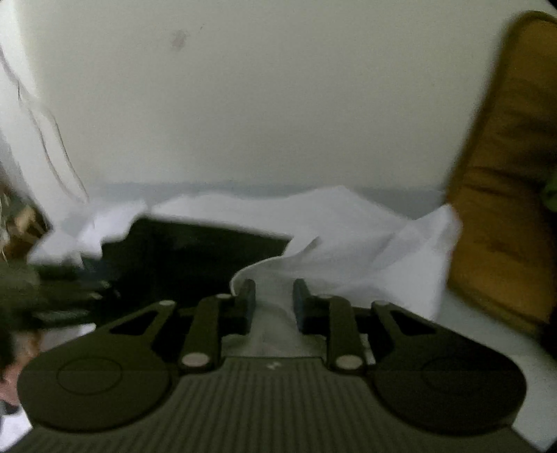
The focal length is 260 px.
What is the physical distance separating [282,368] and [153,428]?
0.108 feet

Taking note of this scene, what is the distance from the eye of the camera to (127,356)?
0.052 meters

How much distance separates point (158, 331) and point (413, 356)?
0.072 meters

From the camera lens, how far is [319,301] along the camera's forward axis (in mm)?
98

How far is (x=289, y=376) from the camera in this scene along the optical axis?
52 mm

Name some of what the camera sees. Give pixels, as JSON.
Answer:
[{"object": "white garment", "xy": [348, 236]}, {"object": "dark garment", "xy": [195, 257]}, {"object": "mustard cushion", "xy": [504, 195]}]

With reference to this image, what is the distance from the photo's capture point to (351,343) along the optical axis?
66 mm

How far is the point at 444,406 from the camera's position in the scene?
36 millimetres

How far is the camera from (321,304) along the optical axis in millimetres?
96

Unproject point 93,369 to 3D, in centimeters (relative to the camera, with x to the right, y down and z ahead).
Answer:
(-4.6, 3.3, 4.4)

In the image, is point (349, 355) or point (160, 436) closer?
point (160, 436)

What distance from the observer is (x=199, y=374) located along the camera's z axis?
0.171 feet

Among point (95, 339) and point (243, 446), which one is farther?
point (95, 339)

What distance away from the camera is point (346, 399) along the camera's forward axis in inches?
1.73

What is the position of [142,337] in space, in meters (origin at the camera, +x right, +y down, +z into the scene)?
(-0.039, 0.030, 0.061)

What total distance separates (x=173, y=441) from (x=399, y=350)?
58 millimetres
